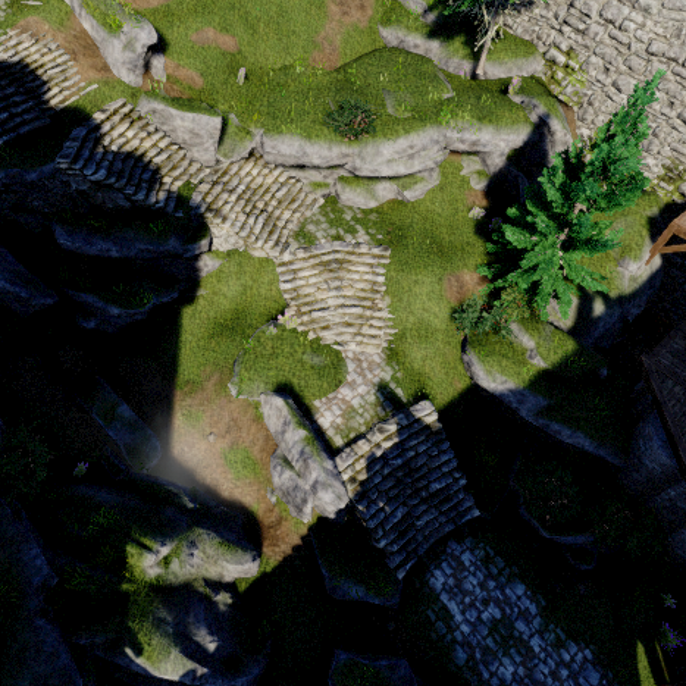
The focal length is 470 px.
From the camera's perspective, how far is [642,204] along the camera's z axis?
18907mm

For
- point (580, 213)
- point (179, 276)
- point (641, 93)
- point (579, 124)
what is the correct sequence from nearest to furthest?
1. point (641, 93)
2. point (580, 213)
3. point (179, 276)
4. point (579, 124)

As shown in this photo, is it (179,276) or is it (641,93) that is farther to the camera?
(179,276)

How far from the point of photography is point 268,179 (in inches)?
707

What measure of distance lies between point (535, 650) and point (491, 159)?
16.5 meters

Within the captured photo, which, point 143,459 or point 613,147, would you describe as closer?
point 613,147

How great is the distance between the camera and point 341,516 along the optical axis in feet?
49.9

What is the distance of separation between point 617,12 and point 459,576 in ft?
68.0

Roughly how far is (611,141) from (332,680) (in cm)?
1646

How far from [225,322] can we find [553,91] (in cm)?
1685

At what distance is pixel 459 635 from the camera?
14.8 meters

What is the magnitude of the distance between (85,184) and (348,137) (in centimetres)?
940

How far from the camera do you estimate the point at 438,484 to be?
16.0 metres

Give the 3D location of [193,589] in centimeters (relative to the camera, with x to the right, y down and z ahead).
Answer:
(-420, 678, 1356)

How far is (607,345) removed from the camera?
20.2 metres

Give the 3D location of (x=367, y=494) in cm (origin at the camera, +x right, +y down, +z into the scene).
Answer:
(74, 463, 1517)

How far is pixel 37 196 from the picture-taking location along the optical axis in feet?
48.1

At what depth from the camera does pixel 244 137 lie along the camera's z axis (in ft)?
56.2

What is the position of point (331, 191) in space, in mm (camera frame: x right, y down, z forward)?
(-516, -6310, 18926)

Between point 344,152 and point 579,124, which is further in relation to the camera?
point 579,124

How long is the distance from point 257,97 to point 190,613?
1779 centimetres

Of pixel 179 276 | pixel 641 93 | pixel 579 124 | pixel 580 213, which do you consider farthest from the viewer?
pixel 579 124

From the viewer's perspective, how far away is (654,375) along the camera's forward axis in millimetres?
16070
